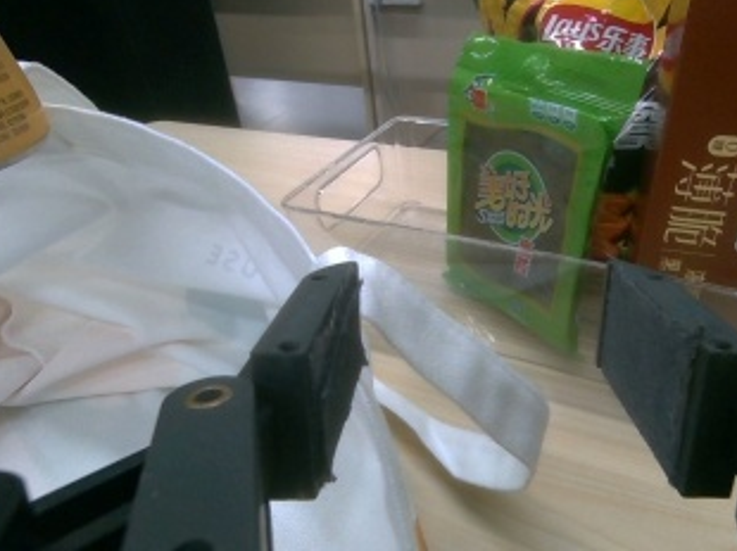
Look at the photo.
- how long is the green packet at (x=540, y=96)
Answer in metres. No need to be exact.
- Roughly 0.14 metres.
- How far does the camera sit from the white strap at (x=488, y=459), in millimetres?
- It's roughly 226 millimetres from the lens.
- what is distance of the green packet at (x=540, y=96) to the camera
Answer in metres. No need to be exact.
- 0.24 metres from the camera.
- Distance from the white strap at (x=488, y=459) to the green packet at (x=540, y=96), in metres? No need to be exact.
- It's about 0.17 metres.
